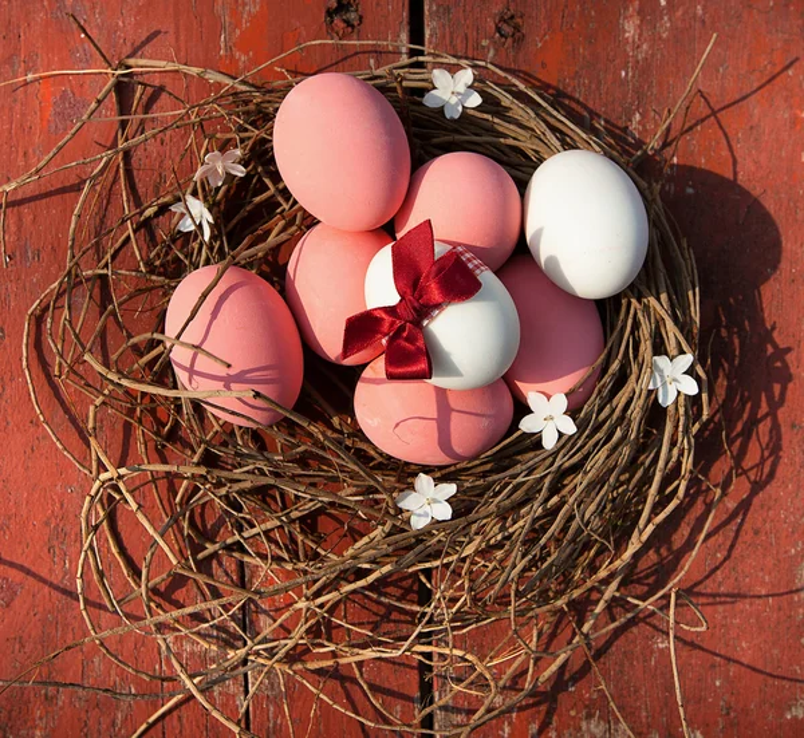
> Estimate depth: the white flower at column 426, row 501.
About 39.7 cm.
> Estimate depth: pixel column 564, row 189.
About 39.5 cm.
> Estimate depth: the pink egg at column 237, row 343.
About 38.3 cm.
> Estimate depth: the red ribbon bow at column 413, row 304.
About 37.4 cm.
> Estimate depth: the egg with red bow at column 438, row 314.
About 37.5 cm.
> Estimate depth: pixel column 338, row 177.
About 38.6 cm.
